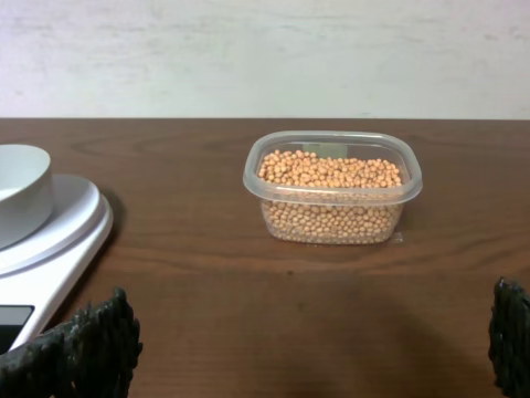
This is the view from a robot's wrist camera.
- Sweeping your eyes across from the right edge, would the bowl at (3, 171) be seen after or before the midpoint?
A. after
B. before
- A
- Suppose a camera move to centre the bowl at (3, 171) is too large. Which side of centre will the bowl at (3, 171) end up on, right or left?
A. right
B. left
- A
